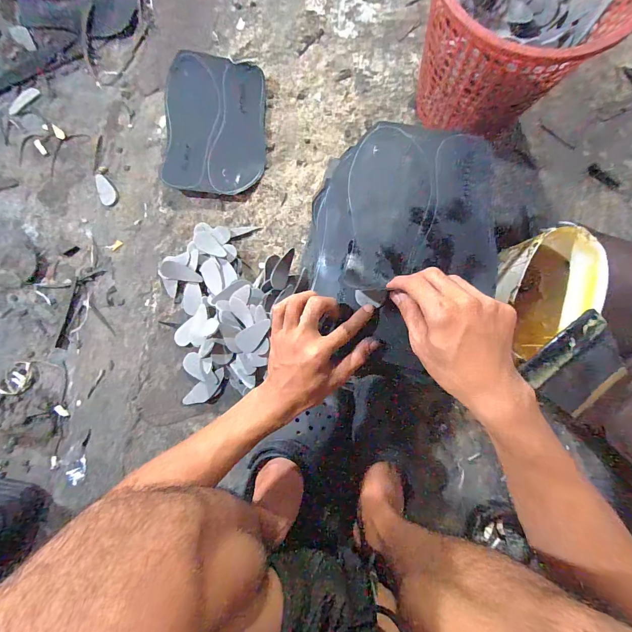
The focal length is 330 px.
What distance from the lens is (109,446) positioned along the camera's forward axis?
0.57 metres

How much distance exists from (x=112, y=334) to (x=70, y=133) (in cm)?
44.4

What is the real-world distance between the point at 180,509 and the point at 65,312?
649mm

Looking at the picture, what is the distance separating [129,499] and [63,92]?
932 millimetres

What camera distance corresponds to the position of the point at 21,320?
66.7 centimetres

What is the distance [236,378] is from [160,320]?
183 mm

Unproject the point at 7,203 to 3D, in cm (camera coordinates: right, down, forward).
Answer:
(-63.7, -23.3, 68.1)

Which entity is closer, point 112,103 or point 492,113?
point 492,113

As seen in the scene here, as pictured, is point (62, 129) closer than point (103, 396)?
No

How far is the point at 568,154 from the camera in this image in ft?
2.03

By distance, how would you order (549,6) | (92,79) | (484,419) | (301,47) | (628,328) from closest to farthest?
(484,419)
(549,6)
(628,328)
(301,47)
(92,79)

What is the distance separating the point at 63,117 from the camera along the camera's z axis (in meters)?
0.70

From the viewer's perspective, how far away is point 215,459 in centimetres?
32.7

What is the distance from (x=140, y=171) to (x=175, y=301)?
0.29 m

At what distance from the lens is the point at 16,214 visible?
68.8 centimetres

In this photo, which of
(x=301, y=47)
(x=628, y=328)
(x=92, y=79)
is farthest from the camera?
(x=92, y=79)

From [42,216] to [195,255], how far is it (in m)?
0.40

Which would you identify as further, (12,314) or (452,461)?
(12,314)

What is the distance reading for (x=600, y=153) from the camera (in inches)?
23.73

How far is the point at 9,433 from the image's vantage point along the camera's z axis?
0.61m

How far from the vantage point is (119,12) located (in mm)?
719

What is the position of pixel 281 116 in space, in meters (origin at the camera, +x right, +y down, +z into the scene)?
(-0.068, -0.389, 0.640)

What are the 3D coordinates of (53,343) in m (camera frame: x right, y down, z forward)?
(-0.516, 0.054, 0.644)
